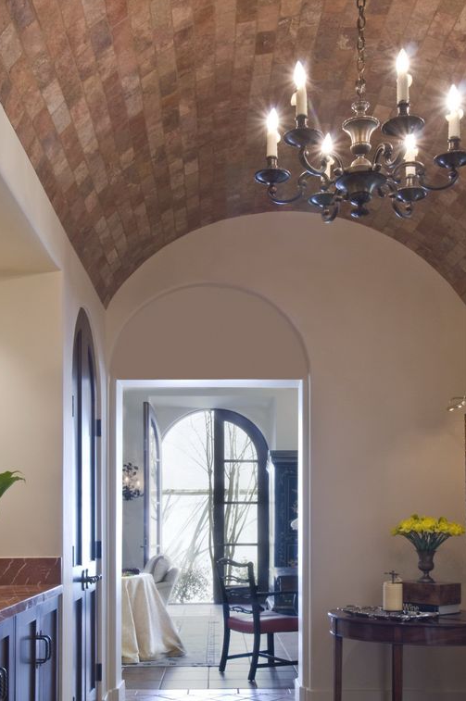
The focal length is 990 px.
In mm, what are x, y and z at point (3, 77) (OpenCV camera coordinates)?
(-735, -874, 3131)

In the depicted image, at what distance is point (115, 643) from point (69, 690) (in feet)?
5.30

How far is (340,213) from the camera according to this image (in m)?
6.83

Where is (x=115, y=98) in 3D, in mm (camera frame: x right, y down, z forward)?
(-487, -1044, 4059)

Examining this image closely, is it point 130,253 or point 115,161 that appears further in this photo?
point 130,253

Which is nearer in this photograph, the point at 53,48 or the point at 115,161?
the point at 53,48

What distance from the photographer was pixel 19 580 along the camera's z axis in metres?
4.56

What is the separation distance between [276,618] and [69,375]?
344 cm

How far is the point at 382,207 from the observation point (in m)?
6.44

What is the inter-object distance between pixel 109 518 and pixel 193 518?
652 cm

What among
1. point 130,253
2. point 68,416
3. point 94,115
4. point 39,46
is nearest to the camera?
point 39,46

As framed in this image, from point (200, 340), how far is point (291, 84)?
239 centimetres

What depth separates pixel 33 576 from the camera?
180 inches

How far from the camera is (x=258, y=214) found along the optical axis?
6808 millimetres

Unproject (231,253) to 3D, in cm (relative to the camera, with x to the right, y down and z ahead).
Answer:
(-1, -67, 680)

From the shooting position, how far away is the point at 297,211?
683cm

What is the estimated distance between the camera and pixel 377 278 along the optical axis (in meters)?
6.82

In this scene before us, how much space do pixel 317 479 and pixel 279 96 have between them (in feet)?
9.05

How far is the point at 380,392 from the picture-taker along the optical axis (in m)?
6.70

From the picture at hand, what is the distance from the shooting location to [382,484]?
6623 millimetres

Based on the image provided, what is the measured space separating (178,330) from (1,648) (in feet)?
11.4

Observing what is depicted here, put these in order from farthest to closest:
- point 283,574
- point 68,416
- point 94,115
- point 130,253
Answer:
point 283,574 → point 130,253 → point 68,416 → point 94,115

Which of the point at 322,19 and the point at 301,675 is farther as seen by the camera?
the point at 301,675
